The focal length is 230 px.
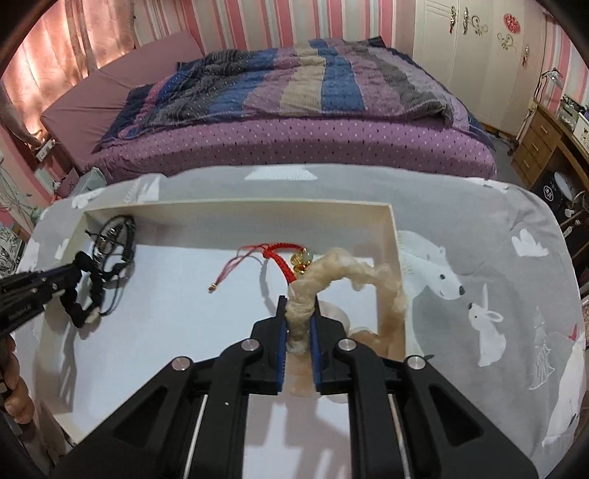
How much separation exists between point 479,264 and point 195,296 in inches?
9.25

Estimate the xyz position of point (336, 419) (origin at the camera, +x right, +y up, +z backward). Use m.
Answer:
(0.026, -0.110, -0.108)

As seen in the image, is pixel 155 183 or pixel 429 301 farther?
pixel 155 183

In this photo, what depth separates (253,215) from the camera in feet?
0.534

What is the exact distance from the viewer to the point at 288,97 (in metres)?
0.770

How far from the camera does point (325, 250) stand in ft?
0.548

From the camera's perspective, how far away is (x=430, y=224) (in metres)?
0.172

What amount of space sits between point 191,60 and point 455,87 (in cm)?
270.2

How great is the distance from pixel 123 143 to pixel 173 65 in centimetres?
133.1

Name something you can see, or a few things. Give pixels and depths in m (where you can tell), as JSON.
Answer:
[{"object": "small gold charm", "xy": [300, 260], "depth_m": 0.165}, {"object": "bed", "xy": [295, 147], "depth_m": 0.763}, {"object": "striped blanket", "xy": [295, 74], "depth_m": 0.946}, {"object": "red string bracelet", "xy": [272, 254]}, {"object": "fluffy cream scrunchie", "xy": [353, 273], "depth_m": 0.105}]

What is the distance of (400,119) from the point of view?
27.04 inches

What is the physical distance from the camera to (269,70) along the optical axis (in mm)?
1040

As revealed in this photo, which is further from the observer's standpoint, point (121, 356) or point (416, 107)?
point (416, 107)

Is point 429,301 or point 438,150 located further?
point 438,150

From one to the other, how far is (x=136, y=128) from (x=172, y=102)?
0.831ft

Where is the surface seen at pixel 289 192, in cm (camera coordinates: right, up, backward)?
(-0.5, 4.5, -20.1)

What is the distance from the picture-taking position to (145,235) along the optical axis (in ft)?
0.613

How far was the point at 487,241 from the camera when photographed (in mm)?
155
